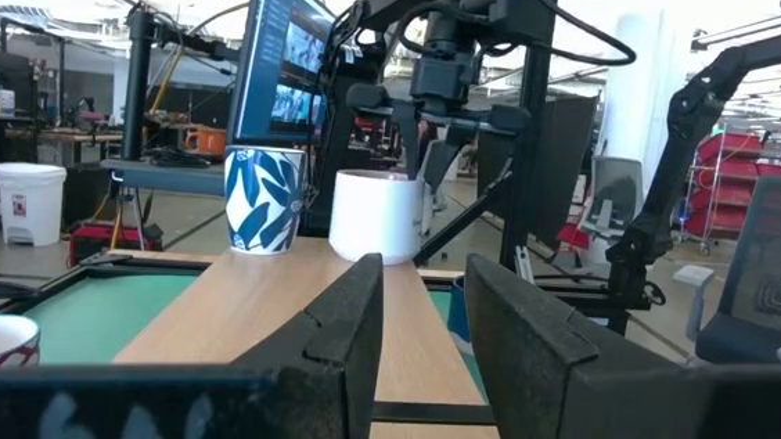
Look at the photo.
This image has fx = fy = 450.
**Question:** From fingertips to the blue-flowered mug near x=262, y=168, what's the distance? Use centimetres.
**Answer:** 35.0 centimetres

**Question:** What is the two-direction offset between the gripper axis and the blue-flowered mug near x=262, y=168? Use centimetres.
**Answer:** 12.9 centimetres to the left / 6.9 centimetres down

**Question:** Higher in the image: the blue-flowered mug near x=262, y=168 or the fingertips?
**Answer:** the blue-flowered mug near x=262, y=168

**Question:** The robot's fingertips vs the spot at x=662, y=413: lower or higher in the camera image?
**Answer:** higher

